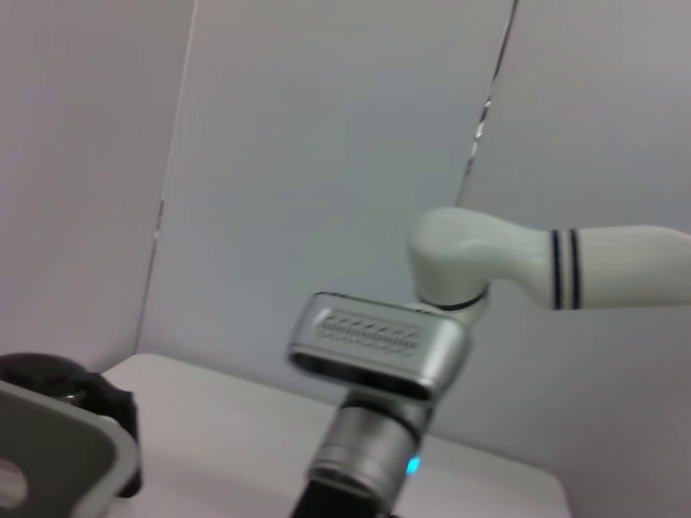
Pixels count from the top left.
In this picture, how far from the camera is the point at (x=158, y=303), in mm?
904 millimetres
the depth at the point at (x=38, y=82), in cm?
56.5 centimetres
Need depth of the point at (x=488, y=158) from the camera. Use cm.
80.0 centimetres
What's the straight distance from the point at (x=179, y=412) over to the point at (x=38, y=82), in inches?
15.2 inches
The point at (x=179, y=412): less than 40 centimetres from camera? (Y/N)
N
